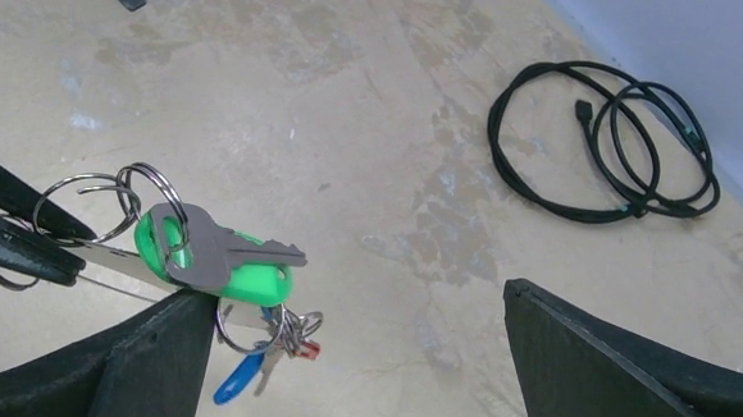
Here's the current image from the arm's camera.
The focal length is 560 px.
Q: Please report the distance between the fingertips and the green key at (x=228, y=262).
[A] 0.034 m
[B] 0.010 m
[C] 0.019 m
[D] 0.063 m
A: A
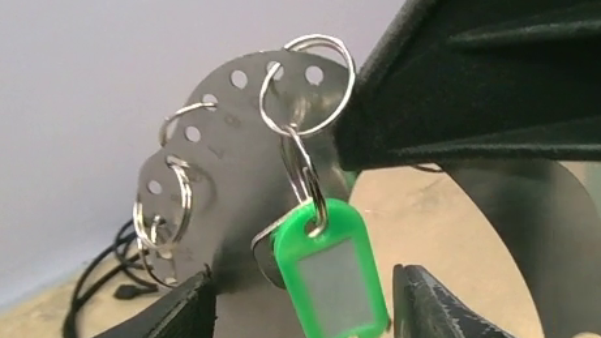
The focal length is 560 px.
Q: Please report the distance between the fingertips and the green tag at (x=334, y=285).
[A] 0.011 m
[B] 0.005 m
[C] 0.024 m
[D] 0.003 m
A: C
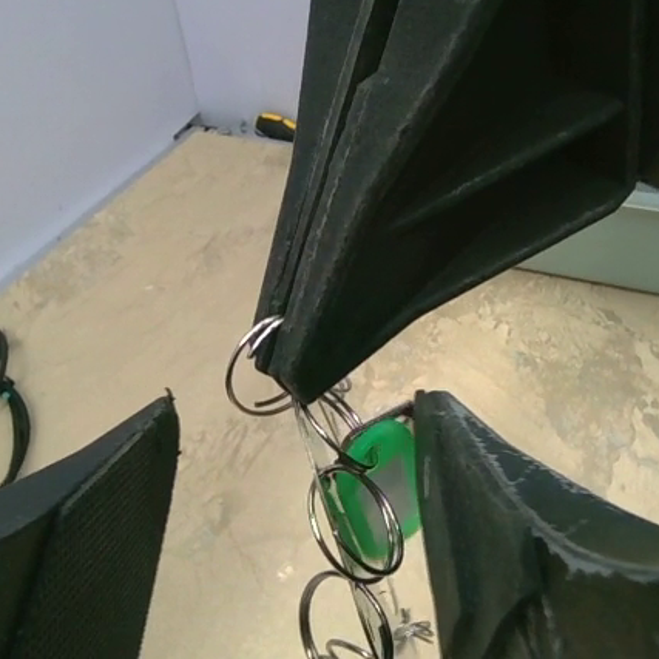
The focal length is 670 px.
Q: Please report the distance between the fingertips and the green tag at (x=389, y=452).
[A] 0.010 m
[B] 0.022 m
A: B
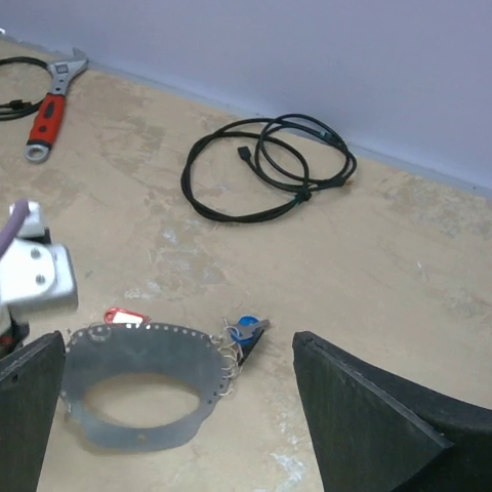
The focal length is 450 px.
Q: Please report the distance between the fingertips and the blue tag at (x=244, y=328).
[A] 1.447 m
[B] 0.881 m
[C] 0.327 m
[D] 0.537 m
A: C
